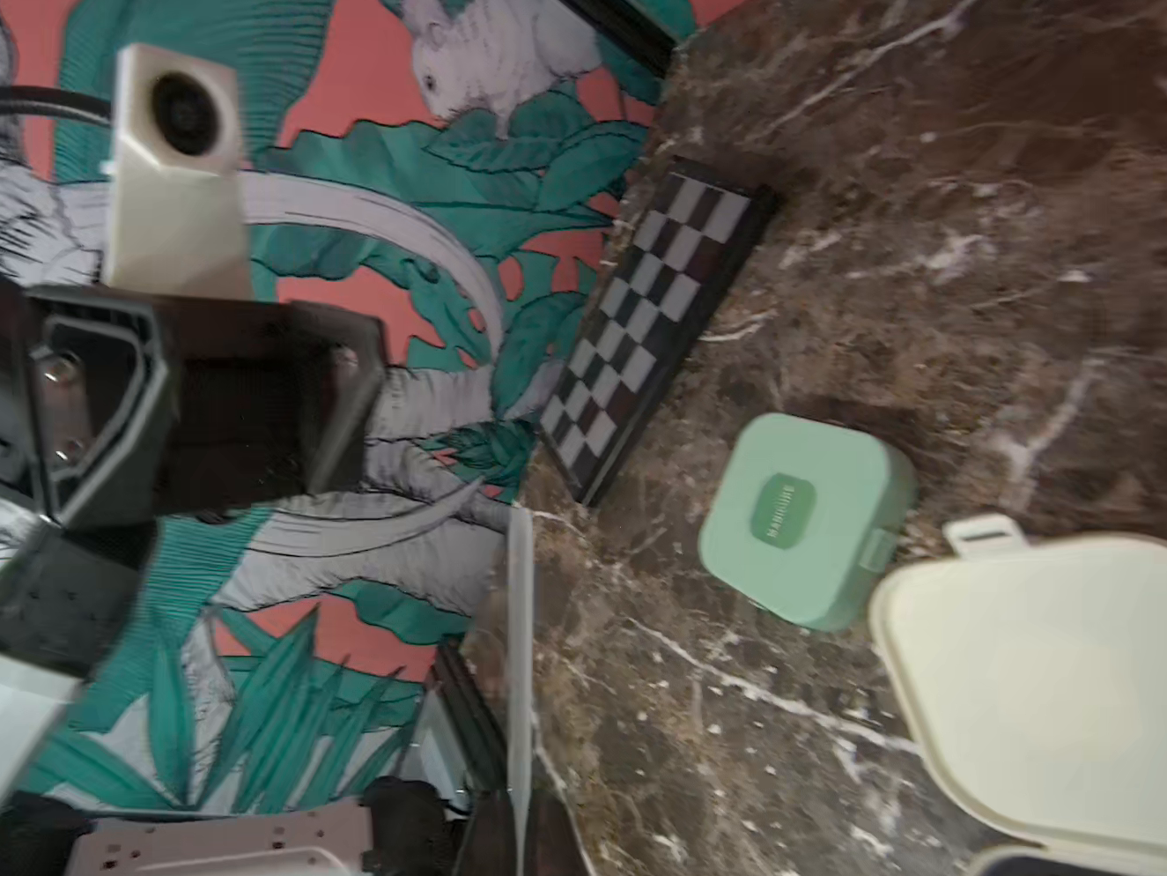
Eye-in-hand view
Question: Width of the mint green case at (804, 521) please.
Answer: 10.8 cm.

